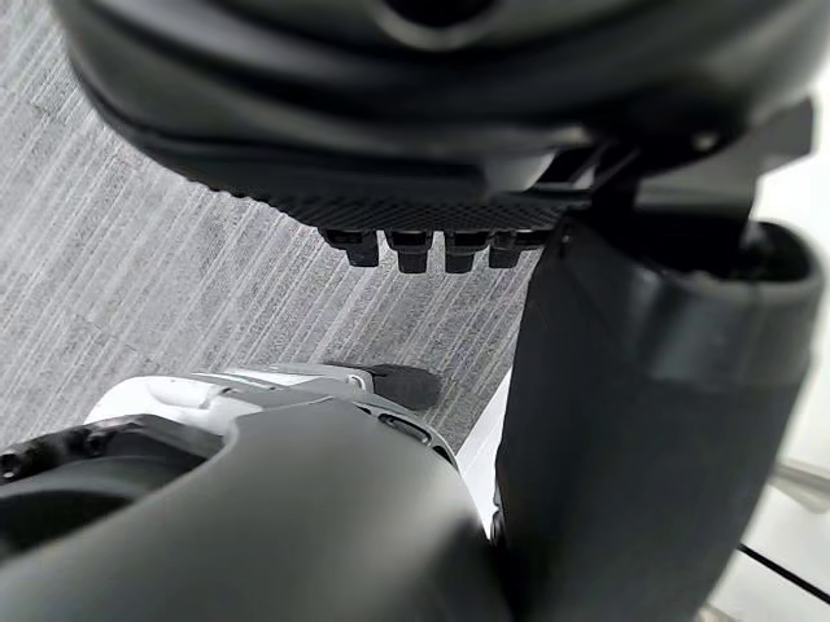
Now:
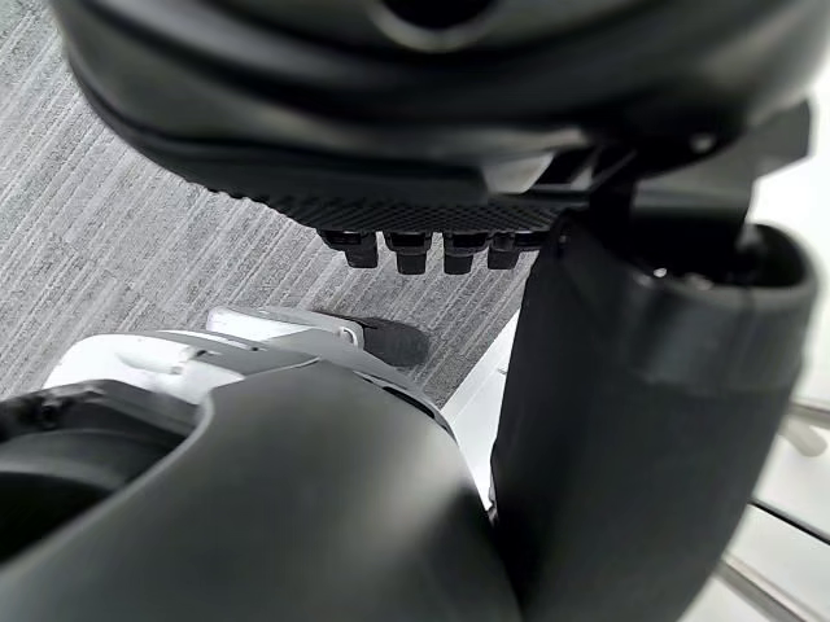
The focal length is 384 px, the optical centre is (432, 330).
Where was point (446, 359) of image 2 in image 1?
[459, 400]
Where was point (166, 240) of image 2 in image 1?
[181, 311]
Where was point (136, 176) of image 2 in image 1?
[151, 254]
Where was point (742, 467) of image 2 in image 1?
on the gripper
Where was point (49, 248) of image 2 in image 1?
[74, 328]
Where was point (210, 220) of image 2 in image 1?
[222, 288]
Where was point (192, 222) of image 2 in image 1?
[205, 291]
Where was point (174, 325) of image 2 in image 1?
hidden
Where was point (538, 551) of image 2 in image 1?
on the gripper
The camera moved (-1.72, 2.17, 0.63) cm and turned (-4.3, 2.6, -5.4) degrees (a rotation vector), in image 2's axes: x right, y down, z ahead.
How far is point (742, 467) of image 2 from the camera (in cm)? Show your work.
Same point in image 1: it moves with the camera, so can't triangulate
Estimated depth ≈ 4.6 cm
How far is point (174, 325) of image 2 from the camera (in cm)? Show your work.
Same point in image 1: hidden, so can't triangulate
Estimated depth ≈ 58.6 cm
